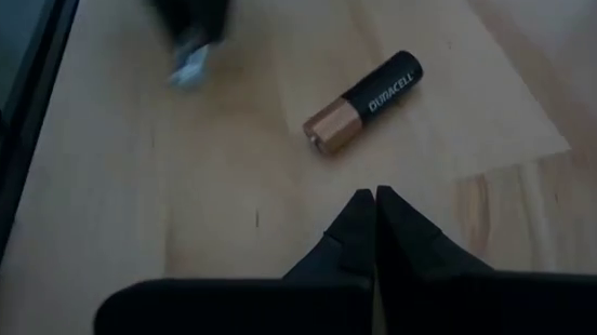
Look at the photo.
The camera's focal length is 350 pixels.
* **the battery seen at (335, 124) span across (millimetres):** 13
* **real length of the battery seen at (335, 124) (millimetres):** 48
